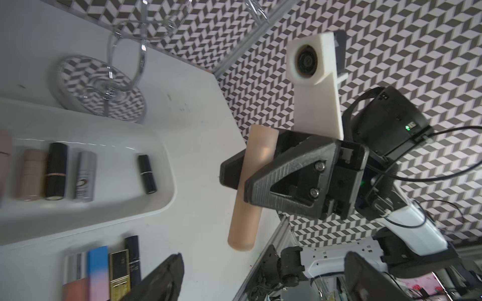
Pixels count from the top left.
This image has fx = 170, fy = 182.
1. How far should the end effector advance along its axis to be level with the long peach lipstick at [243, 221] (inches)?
1.0 in
